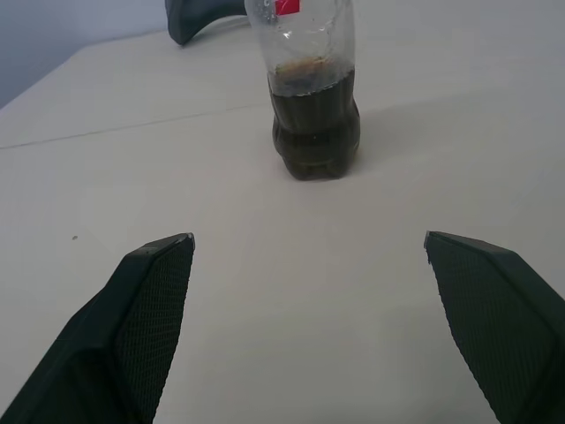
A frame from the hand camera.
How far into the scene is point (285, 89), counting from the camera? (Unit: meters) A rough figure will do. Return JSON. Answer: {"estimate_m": 0.20}
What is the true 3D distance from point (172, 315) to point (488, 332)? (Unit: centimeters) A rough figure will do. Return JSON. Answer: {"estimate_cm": 7}
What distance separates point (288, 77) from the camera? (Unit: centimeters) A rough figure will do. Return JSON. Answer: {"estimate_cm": 19}
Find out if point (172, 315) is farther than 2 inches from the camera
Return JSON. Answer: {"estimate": true}
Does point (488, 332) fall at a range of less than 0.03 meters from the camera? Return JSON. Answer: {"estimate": false}
